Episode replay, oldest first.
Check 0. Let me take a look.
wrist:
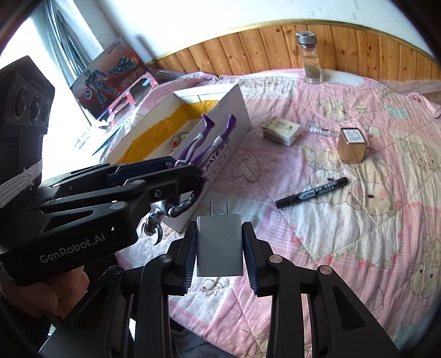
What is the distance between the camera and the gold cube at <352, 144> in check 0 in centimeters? 22 centimetres.
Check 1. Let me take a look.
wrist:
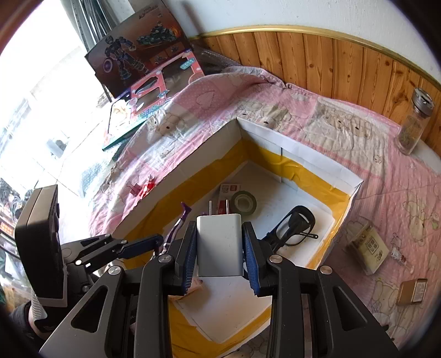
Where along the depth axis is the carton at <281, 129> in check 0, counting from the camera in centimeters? 33 centimetres.
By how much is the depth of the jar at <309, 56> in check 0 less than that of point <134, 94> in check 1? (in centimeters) 23 centimetres.
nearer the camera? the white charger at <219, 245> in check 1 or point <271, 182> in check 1 The white charger at <219, 245> in check 1.
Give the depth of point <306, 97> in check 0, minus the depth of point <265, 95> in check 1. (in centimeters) -10 centimetres.
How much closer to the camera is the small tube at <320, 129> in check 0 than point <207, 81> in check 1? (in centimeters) 16 centimetres.
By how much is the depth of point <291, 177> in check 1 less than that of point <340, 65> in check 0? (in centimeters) 11 centimetres.
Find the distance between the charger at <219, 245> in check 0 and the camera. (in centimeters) 11 centimetres.
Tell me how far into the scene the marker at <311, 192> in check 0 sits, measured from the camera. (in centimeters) 24 centimetres.
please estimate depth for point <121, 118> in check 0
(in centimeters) 70 centimetres.
